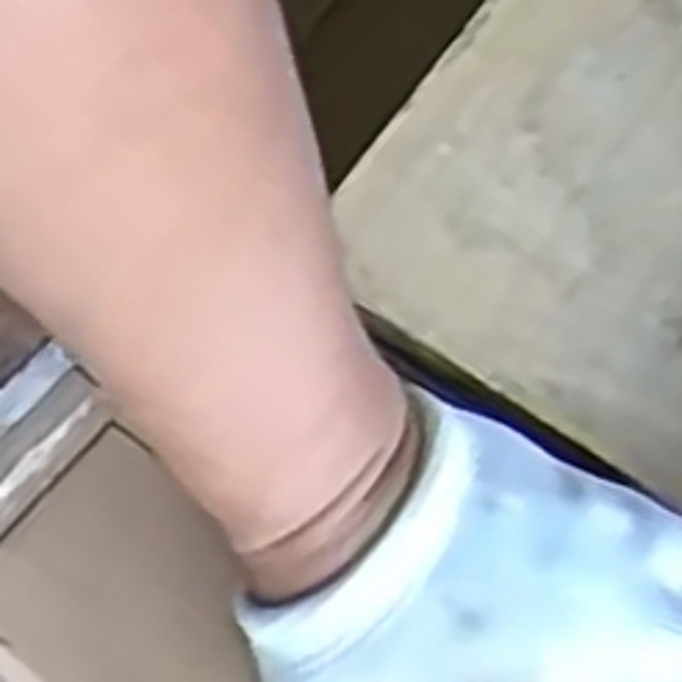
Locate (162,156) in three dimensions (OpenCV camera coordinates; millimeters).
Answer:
(-33, -34, 293)

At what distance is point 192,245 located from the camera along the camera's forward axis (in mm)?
313

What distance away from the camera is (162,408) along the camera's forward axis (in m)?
0.358

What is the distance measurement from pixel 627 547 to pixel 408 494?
0.190ft

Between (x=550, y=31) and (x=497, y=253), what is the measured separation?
0.082 m

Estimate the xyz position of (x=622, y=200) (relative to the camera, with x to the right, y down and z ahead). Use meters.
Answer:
(0.086, -0.043, 0.483)

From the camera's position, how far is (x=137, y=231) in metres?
0.305

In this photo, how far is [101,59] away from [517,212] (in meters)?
0.227

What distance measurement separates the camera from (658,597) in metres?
0.402

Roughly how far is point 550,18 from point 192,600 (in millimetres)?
212

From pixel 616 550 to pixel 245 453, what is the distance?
0.335ft

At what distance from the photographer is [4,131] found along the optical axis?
0.280 metres

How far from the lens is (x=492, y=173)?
1.580 feet

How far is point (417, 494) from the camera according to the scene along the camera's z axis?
15.90 inches

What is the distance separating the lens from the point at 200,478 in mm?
384

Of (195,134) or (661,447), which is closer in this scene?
(195,134)

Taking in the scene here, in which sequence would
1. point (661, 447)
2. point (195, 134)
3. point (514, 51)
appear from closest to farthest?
point (195, 134) < point (661, 447) < point (514, 51)

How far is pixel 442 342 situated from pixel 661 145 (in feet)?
0.324

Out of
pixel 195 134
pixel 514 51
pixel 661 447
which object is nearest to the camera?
pixel 195 134

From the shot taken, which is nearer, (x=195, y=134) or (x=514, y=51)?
(x=195, y=134)

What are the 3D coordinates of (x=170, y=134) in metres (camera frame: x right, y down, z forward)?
(-0.031, -0.038, 0.289)

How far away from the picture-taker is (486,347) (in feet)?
1.508
